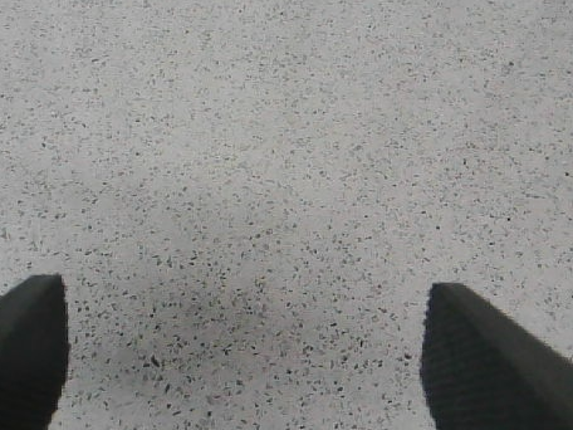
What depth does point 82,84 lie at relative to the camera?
370 mm

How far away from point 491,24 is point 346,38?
0.105m

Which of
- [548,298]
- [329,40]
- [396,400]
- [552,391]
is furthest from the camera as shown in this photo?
[329,40]

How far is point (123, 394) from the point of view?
0.282 metres

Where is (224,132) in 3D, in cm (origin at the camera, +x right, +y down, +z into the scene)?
(-3.7, -4.9, 36.2)

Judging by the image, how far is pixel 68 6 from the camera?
0.403 metres

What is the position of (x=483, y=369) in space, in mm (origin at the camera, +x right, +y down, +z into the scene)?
(29, 23, 97)

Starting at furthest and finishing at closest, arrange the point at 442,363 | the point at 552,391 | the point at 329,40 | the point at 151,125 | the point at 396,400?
the point at 329,40 → the point at 151,125 → the point at 396,400 → the point at 442,363 → the point at 552,391

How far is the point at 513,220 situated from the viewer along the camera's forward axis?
352 millimetres

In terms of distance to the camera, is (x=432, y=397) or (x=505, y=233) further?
(x=505, y=233)

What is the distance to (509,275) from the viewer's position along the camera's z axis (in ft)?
1.098

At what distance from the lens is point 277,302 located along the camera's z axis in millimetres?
312

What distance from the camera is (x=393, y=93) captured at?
39.1 cm

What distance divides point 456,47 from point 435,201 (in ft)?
0.419

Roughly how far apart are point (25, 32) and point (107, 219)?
155 millimetres

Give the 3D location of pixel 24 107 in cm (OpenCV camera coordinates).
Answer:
(-15.5, -6.4, 35.7)

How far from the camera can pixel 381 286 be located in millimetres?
323

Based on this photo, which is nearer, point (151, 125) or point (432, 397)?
point (432, 397)

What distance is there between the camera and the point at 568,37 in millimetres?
434

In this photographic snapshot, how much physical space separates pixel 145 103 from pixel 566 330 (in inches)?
10.21

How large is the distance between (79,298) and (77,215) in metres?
0.047

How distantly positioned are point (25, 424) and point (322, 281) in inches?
9.04

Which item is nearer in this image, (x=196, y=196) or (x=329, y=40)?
(x=196, y=196)
